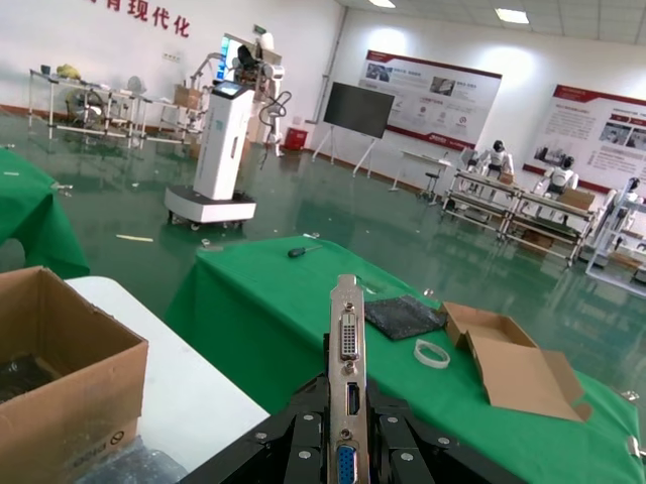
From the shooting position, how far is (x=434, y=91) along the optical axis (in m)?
7.61

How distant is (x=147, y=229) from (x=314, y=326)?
2.51 m

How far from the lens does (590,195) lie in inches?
224.27

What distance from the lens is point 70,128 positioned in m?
5.05

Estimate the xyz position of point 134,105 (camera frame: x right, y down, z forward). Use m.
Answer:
(-2.861, -2.095, 5.901)

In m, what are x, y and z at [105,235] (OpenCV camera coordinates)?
(-1.553, -0.064, 2.780)

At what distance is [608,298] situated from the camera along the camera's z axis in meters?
4.91

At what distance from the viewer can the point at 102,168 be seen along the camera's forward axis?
4.15 meters

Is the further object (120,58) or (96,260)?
(120,58)

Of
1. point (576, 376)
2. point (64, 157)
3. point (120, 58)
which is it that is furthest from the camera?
point (120, 58)

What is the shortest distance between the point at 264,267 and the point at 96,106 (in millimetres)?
5607

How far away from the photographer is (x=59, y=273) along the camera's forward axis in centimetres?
139.4

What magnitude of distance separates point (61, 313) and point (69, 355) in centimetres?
6.4

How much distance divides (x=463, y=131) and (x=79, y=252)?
23.940 feet

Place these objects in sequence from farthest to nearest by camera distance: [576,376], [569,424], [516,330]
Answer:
[516,330] → [576,376] → [569,424]

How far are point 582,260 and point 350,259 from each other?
6.47 metres

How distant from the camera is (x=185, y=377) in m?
0.68

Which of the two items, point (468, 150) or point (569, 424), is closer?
point (569, 424)

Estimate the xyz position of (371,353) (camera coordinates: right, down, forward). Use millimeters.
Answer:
(112, 260, 944)

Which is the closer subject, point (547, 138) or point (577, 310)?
point (577, 310)

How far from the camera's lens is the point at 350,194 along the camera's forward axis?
21.026ft

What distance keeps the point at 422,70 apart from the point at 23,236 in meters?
7.77

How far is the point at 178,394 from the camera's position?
63.6cm
